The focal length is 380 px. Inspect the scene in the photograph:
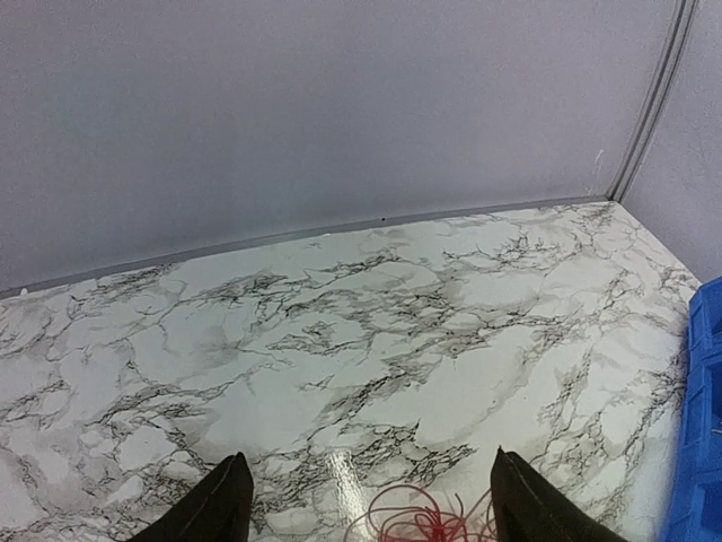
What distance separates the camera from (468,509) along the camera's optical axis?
10.36 inches

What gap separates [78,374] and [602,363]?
578 mm

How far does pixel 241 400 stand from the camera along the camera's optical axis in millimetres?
322

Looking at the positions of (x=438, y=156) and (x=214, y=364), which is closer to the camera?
(x=214, y=364)

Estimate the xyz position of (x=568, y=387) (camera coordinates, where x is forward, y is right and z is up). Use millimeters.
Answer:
(351, 209, -114)

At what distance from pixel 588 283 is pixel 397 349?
0.299m

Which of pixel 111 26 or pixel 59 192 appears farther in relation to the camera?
pixel 59 192

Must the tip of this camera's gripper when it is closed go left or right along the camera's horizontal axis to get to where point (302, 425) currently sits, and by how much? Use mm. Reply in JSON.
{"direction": "left", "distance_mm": 58}

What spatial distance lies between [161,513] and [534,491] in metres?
0.299

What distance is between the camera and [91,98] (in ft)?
0.987

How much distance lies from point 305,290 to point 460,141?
29.9 cm

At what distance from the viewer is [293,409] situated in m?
0.321

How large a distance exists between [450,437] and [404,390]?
6.3 cm

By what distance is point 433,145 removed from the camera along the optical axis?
496 millimetres

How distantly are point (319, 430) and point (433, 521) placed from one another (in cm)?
12.3

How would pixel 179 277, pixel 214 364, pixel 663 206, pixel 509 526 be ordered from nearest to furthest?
pixel 509 526 → pixel 214 364 → pixel 179 277 → pixel 663 206

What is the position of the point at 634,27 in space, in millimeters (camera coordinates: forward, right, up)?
(433, 446, 420)

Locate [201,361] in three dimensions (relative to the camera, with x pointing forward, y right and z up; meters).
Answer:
(0.346, -0.165, -0.082)

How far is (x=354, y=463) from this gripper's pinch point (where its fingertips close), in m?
0.220

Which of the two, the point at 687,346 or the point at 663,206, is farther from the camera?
the point at 663,206

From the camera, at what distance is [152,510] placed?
0.773ft

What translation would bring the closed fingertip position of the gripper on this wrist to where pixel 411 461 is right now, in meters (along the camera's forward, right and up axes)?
(0.200, 0.035, -0.099)

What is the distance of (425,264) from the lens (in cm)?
47.2

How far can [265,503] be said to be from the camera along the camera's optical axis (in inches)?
10.14

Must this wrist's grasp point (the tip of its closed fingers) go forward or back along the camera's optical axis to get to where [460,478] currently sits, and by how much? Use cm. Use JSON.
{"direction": "forward", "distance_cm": 19.0}

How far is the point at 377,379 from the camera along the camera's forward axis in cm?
35.0

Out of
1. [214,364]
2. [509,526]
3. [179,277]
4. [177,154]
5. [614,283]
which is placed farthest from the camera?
[614,283]
